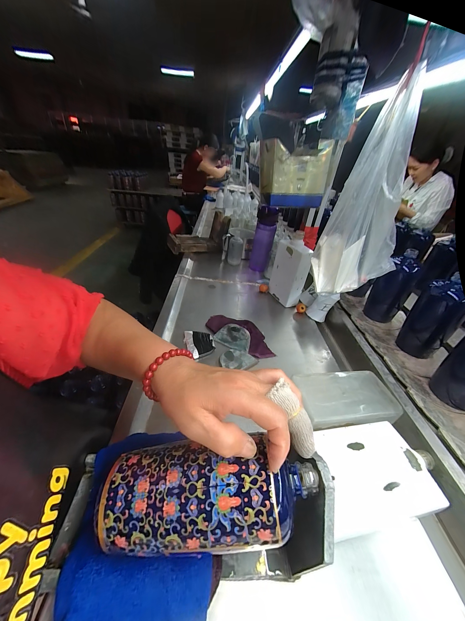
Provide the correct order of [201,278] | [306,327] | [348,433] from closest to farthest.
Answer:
[348,433], [306,327], [201,278]

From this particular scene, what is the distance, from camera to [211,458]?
0.195m

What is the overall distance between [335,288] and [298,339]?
0.159 meters

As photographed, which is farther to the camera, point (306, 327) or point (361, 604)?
point (306, 327)

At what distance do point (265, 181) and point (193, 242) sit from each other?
1.524ft

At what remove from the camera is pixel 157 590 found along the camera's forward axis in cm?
18.5

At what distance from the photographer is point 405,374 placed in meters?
0.454

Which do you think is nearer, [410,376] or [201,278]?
[410,376]

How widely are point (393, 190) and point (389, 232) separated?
0.263 ft

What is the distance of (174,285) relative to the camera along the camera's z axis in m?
0.693

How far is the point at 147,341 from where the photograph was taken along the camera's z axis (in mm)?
251

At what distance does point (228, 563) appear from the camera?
0.752 feet

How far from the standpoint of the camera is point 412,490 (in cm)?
27.5

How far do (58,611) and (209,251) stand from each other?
919mm

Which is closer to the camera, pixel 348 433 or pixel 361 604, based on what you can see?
pixel 361 604

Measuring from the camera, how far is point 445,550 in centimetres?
27.0

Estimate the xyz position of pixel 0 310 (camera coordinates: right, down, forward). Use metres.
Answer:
(-0.191, 0.000, 0.182)

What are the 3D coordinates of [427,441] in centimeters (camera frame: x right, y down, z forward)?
(29.9, 20.1, 34.1)

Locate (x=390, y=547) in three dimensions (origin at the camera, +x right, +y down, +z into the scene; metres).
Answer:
(0.184, 0.276, 0.258)

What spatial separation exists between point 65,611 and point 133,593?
0.049 m

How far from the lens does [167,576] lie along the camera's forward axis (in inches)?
7.51

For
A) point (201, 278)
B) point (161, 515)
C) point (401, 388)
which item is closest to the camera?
point (161, 515)

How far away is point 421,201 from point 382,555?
2.156 meters
